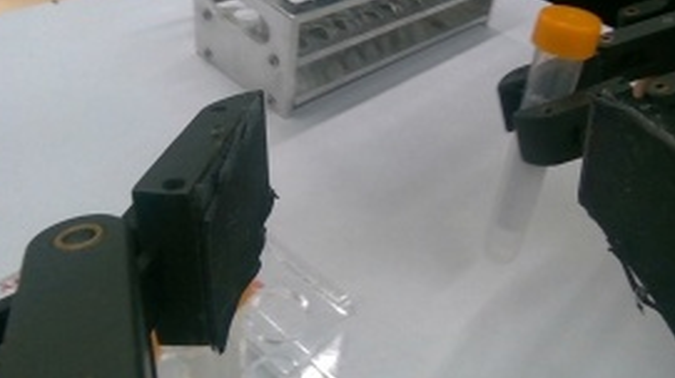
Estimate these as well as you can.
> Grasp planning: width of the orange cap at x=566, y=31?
0.020m wide.
